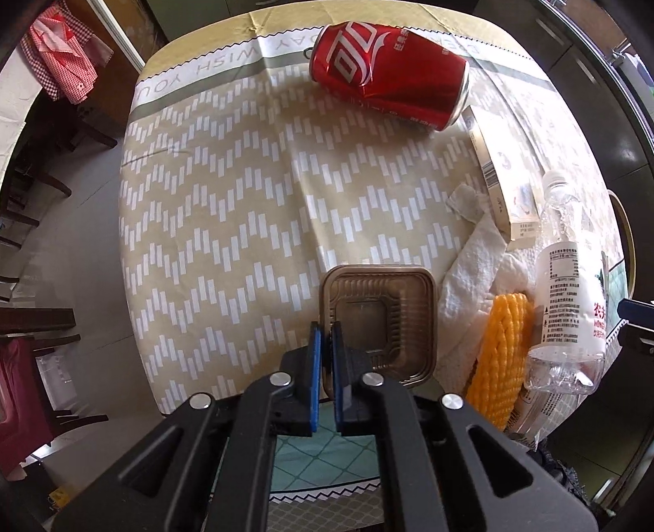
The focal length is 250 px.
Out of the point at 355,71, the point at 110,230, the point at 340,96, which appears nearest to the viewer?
the point at 355,71

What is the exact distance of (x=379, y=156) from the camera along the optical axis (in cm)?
17.0

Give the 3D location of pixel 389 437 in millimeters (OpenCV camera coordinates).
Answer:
(15, 41, 50)

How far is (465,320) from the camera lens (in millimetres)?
143

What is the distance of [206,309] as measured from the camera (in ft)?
0.515

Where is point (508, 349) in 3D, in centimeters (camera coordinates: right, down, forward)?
(10.4, 4.8, 11.3)

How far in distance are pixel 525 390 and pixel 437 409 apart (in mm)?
130

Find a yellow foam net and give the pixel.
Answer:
(499, 351)

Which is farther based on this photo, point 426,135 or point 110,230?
point 110,230

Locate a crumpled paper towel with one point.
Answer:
[470, 266]

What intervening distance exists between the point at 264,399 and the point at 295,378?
0.014 metres

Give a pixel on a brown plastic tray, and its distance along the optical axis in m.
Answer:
(380, 310), 0.133 m

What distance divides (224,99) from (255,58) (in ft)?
0.202

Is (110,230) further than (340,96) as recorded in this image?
Yes

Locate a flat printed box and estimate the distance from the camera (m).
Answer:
[504,182], 0.148 m

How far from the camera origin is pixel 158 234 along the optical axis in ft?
0.530

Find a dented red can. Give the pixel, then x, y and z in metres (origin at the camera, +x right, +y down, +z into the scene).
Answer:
(389, 79), at (0.043, -0.127, 0.135)

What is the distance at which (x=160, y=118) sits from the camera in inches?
6.80

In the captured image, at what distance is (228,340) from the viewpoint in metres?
0.155

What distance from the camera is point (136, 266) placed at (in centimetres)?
15.8

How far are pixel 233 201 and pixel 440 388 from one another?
0.197 meters

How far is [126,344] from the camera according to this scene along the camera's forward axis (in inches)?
32.40
